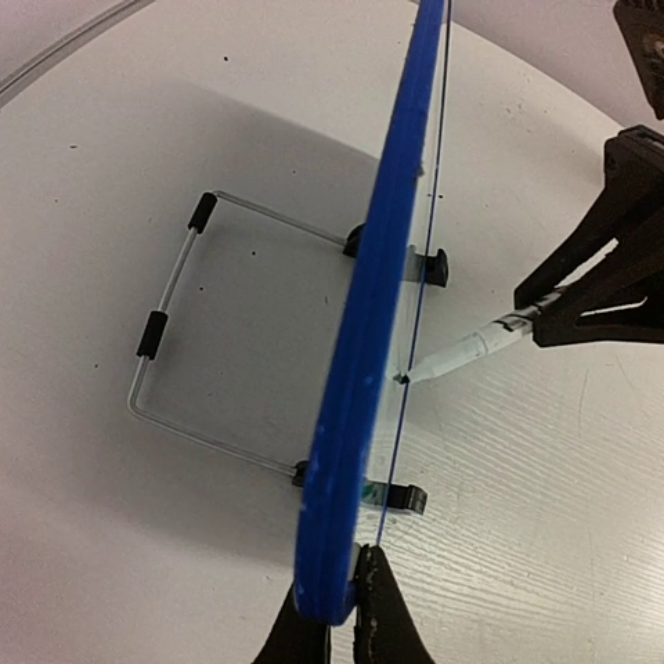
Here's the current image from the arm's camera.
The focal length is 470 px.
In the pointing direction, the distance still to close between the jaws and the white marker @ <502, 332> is 8.0cm.
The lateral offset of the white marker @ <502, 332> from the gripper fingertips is 5.4cm to the right.
